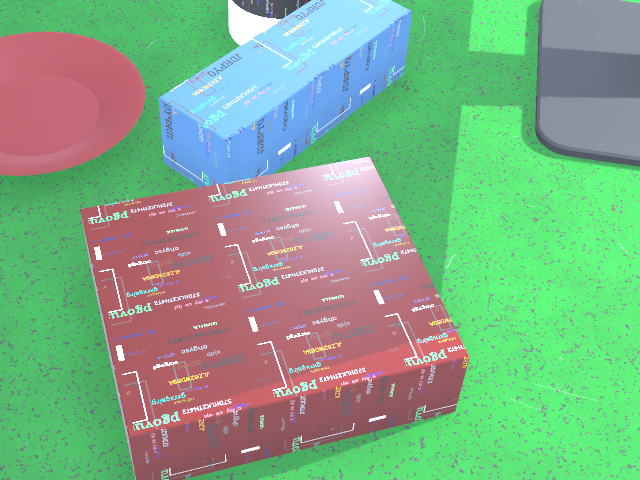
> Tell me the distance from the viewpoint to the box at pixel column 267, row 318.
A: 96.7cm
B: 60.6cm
B: 60.6cm
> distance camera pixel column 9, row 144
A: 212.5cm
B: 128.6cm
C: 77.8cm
C: 77.8cm
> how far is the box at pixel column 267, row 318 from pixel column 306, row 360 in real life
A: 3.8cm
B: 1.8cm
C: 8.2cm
A: 3.8cm
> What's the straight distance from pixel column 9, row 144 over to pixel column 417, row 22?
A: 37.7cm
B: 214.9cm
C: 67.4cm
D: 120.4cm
A: 37.7cm
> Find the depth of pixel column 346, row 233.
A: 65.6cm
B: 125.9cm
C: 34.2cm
A: 65.6cm
